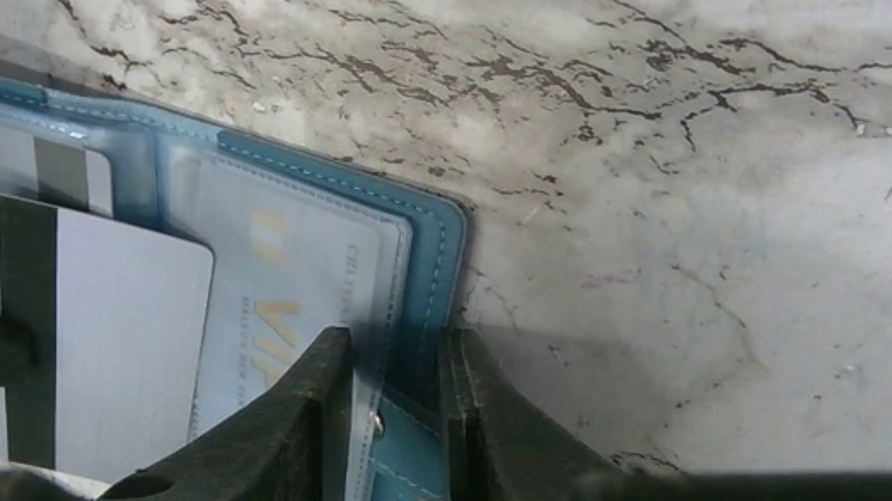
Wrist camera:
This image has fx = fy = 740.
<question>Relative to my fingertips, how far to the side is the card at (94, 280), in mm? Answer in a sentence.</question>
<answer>The left-right offset of the card at (94, 280) with respect to the end effector is 72 mm left.</answer>
